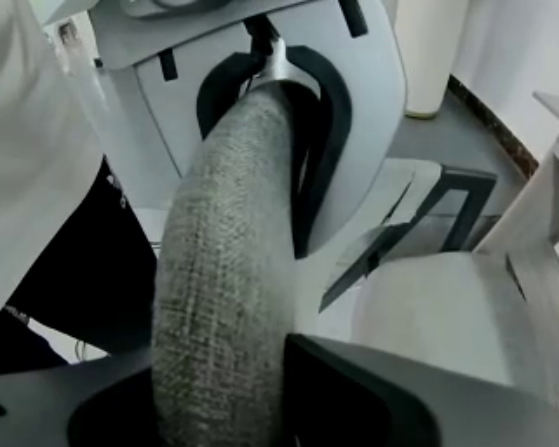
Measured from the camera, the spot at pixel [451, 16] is 760 millimeters away.
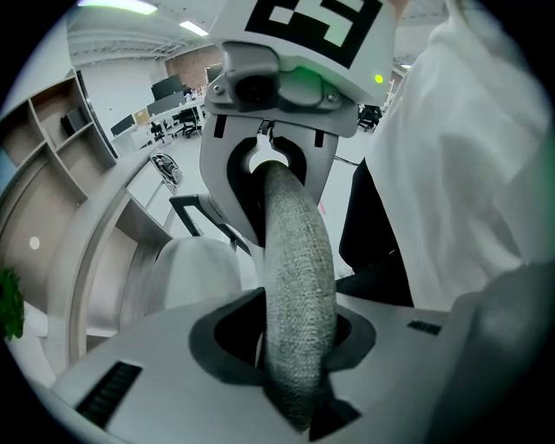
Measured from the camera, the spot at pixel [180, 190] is 1297 millimeters away.
